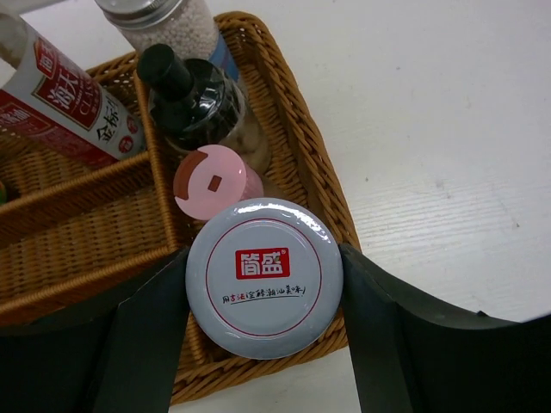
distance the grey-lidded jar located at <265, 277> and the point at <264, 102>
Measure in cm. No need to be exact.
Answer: That's roughly 24 centimeters.
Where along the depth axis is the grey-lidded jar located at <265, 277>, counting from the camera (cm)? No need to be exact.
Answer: The grey-lidded jar located at <265, 277> sits about 13 centimeters away.
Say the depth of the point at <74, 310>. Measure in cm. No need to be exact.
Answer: Around 8 centimeters.
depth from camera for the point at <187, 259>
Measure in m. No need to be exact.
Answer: Close to 0.13 meters.
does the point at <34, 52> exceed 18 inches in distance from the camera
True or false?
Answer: false
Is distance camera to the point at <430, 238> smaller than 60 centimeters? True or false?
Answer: true
